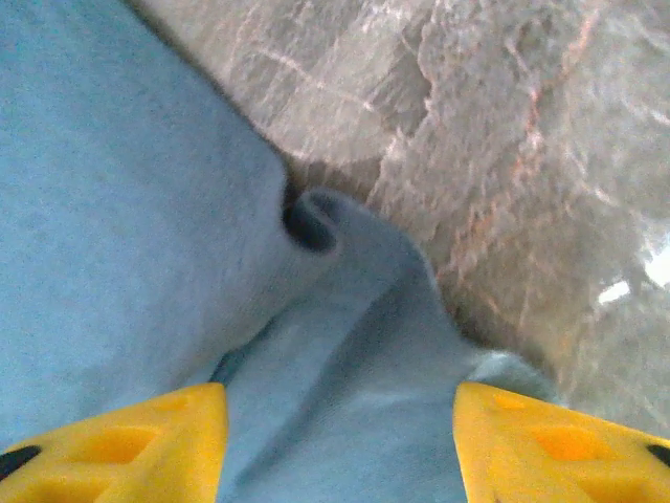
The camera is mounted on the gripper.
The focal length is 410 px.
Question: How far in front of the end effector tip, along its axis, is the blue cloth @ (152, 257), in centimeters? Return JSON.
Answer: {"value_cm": 2.8}

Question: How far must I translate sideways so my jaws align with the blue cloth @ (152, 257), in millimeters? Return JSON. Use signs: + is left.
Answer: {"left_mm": 50}

